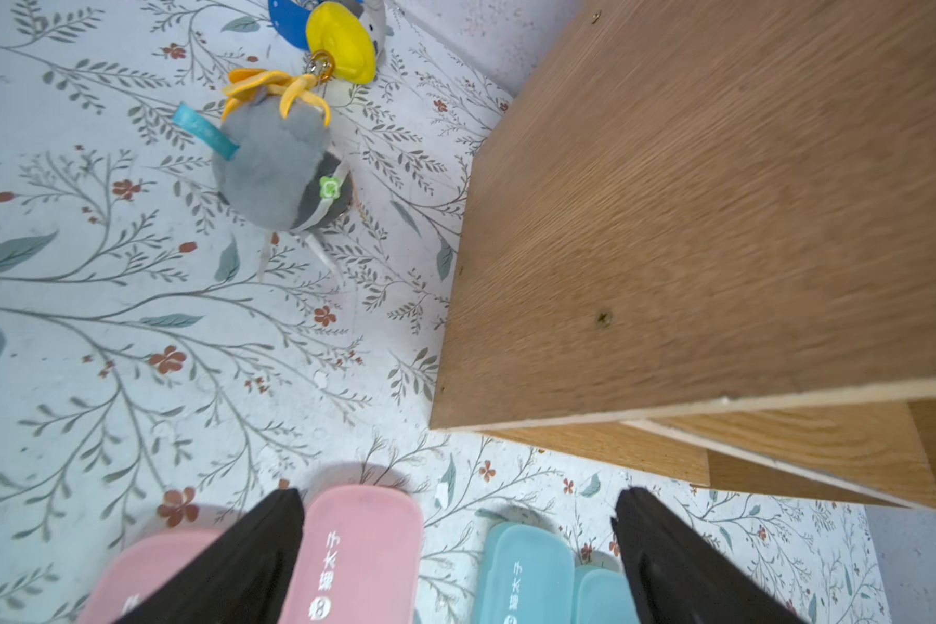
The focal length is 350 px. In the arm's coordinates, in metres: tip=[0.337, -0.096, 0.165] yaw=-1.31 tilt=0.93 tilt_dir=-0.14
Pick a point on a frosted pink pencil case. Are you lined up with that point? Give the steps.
Frosted pink pencil case: at (362, 540)
Where the gripper would land, going straight down: (355, 473)
Error right in the image ≈ 0.004 m
Error up in the image ≈ -0.033 m
Image right, in the arm's axes = (cos(yaw), sin(yaw)) = (cos(-1.31), sin(-1.31)) = (0.258, -0.966)
Image up, in the arm's axes = (-sin(yaw), cos(yaw)) = (0.966, 0.258)
Move = error right * image right + error up * image up = 0.004 * (0.258, -0.966) + (-0.033) * (0.966, 0.258) = (-0.031, -0.012) m
New position = tip + move = (0.337, -0.096) + (-0.031, -0.012) = (0.306, -0.108) m
Length of the move = sqrt((-0.031)^2 + (-0.012)^2) = 0.033 m
Lined up (within 0.02 m)? 0.033 >= 0.02, so no
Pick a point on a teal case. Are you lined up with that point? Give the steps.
Teal case: at (529, 568)
Where the gripper would land, going straight down: (355, 473)
Error right in the image ≈ 0.123 m
Error up in the image ≈ -0.062 m
Image right, in the arm's axes = (cos(yaw), sin(yaw)) = (cos(-1.31), sin(-1.31)) = (0.258, -0.966)
Image up, in the arm's axes = (-sin(yaw), cos(yaw)) = (0.966, 0.258)
Move = error right * image right + error up * image up = 0.123 * (0.258, -0.966) + (-0.062) * (0.966, 0.258) = (-0.028, -0.135) m
New position = tip + move = (0.337, -0.096) + (-0.028, -0.135) = (0.309, -0.231) m
Length of the move = sqrt((-0.028)^2 + (-0.135)^2) = 0.138 m
Lined up (within 0.02 m)? 0.138 >= 0.02, so no
